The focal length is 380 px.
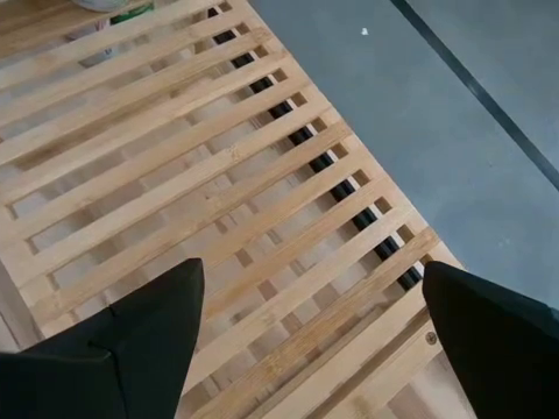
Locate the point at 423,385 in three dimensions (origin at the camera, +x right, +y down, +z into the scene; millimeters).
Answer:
(158, 194, 410)

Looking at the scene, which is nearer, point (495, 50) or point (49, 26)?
point (49, 26)

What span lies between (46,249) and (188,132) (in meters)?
0.121

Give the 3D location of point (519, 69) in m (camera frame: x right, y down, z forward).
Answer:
(1.167, -0.682, 1.794)

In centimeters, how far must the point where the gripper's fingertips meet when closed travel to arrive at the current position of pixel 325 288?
16.1

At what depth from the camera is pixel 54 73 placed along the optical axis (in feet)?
0.928

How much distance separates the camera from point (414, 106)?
1.615 m

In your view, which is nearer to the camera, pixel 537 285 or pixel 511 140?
pixel 537 285

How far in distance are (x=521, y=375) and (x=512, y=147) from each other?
1874mm

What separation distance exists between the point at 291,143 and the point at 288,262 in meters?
0.098

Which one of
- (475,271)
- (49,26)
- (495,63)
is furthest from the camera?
(495,63)

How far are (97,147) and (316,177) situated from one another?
157 mm

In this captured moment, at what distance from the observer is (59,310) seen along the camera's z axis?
0.230 meters

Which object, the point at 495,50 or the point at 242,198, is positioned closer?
the point at 242,198

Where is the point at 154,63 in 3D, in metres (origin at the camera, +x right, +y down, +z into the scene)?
(-0.099, -0.116, 0.300)

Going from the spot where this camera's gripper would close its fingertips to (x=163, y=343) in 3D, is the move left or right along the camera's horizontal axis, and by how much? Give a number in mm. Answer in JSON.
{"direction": "left", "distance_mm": 37}

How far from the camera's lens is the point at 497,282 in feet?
4.644

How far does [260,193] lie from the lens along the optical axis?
0.281 meters

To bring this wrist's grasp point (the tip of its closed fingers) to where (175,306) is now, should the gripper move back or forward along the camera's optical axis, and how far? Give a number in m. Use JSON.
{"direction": "back", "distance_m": 0.027}

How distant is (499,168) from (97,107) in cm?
169.2

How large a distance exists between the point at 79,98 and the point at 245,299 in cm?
19.0

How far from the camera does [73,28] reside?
0.959 ft

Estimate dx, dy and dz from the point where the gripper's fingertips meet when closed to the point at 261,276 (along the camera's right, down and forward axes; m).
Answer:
(-0.025, 0.027, 0.146)

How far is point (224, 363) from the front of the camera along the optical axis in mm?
236

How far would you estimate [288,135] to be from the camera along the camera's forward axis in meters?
0.302

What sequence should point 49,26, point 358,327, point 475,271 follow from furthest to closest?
point 475,271 > point 49,26 > point 358,327

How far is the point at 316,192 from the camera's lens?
281 mm
